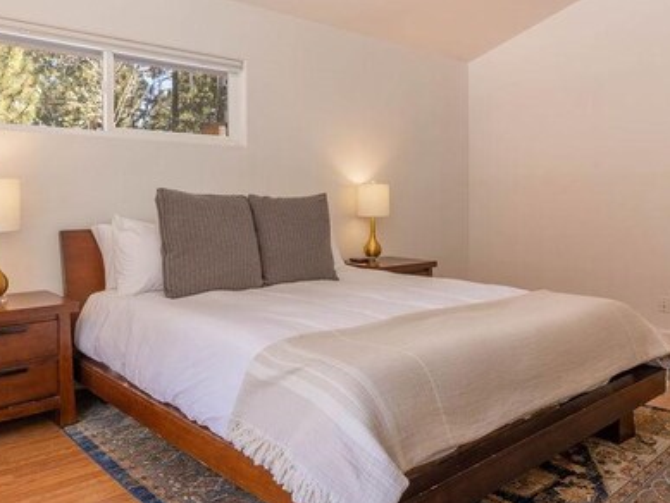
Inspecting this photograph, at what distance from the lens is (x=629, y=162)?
4.42 meters

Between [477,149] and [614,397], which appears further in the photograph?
[477,149]

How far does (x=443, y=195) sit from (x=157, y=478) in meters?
3.69

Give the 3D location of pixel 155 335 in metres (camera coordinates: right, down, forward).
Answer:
(-0.70, 0.33, 2.34)

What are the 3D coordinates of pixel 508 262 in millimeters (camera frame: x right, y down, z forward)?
(1543, 94, 5266)

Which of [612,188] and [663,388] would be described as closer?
[663,388]

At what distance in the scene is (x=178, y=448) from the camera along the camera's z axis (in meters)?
2.35

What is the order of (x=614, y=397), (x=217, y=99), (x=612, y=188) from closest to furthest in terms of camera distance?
(x=614, y=397)
(x=217, y=99)
(x=612, y=188)

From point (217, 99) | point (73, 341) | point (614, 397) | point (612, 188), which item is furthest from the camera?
point (612, 188)

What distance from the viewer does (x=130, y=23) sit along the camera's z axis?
327 cm

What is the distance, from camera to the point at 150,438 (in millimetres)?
2598

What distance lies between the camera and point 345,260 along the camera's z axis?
4.49 meters

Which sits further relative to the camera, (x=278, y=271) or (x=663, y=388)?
(x=278, y=271)

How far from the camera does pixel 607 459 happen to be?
238 centimetres

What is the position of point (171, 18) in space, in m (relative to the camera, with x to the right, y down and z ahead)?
(-0.97, -1.38, 3.43)

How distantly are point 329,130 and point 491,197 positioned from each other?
1.83 m

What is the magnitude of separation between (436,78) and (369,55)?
0.83m

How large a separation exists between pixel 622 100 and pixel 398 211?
1887mm

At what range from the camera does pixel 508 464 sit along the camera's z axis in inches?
73.3

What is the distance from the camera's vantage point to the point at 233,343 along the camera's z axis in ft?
6.42

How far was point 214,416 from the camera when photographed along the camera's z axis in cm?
190

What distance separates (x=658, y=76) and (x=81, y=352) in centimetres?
418

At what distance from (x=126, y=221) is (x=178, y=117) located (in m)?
0.90
